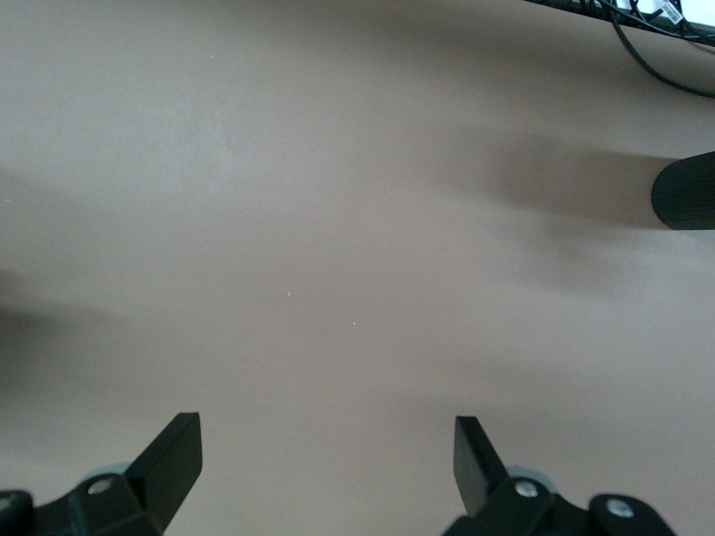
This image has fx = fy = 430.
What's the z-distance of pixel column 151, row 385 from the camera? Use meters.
0.606
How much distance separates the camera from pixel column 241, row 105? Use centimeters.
57.3
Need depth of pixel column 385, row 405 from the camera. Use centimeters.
60.4
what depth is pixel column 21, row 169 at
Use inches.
23.0
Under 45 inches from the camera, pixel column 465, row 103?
Yes
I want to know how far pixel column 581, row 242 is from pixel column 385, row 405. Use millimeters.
349
